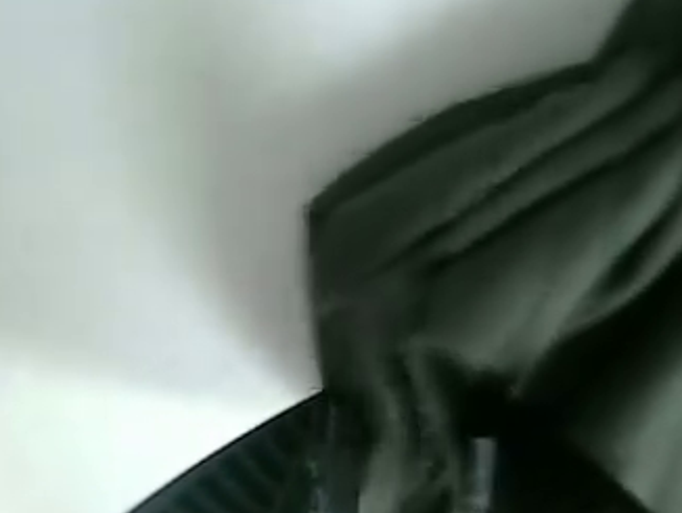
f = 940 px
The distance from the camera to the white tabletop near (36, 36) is 92 millimetres.
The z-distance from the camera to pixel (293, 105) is 91 millimetres.
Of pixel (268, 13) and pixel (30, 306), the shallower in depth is pixel (268, 13).
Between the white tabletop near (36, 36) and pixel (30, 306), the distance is 31 millimetres.
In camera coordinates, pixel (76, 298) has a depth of 106 millimetres.
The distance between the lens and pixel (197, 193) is 97 millimetres.
